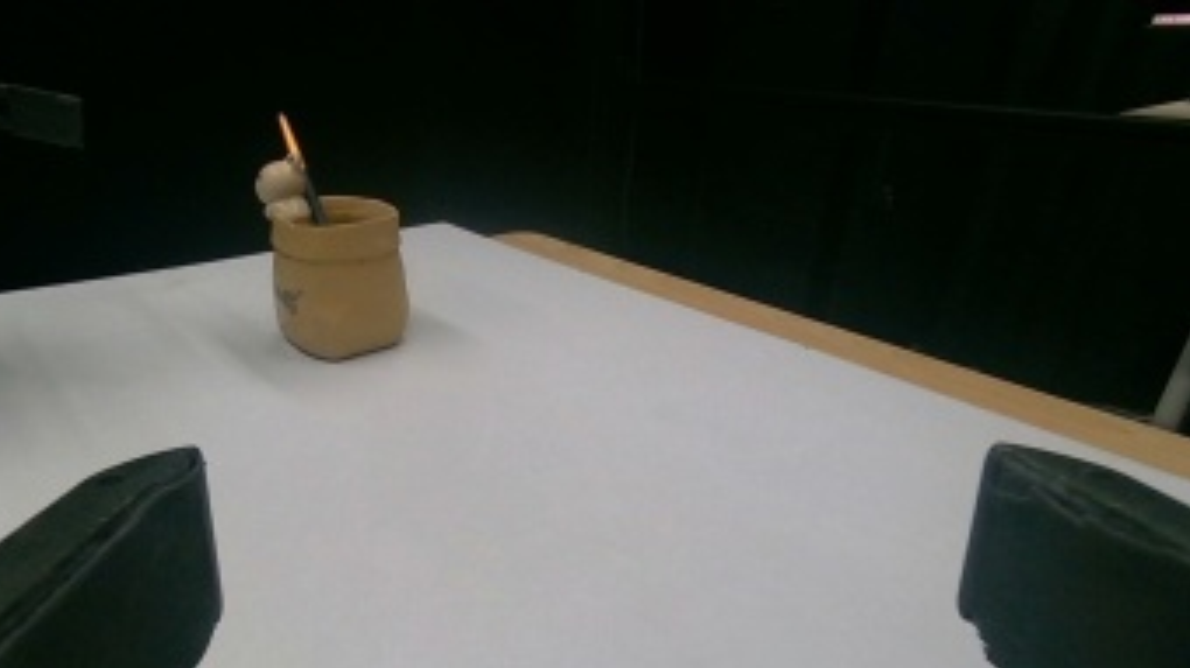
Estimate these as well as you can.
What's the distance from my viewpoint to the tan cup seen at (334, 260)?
Roughly 16.1 in.
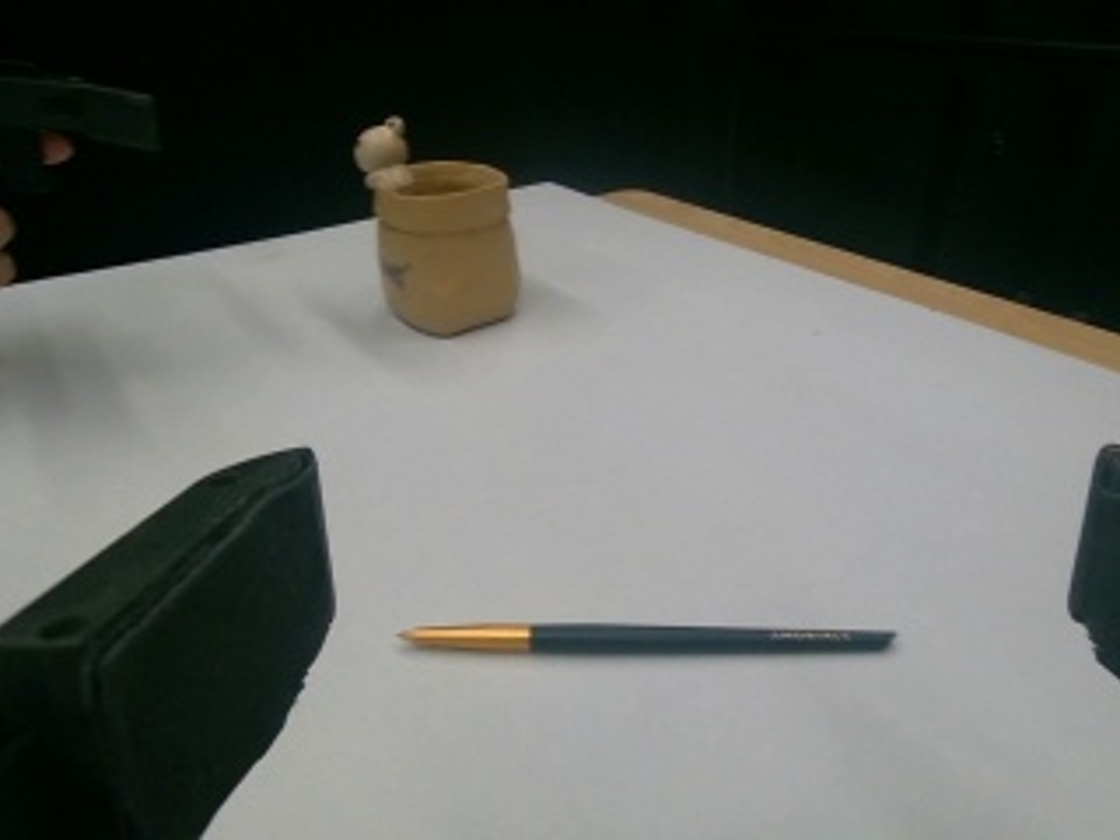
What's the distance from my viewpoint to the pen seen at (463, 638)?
Roughly 8.8 in.
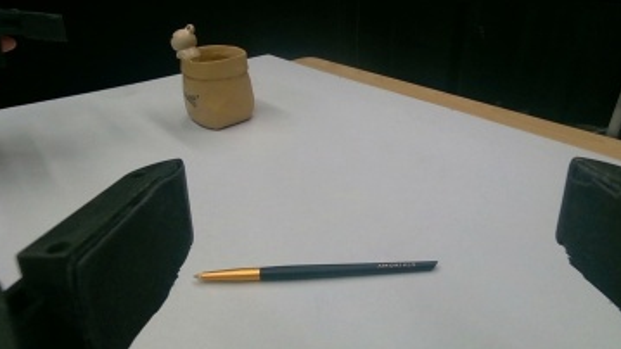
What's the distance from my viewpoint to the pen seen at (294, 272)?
Roughly 8.9 in.
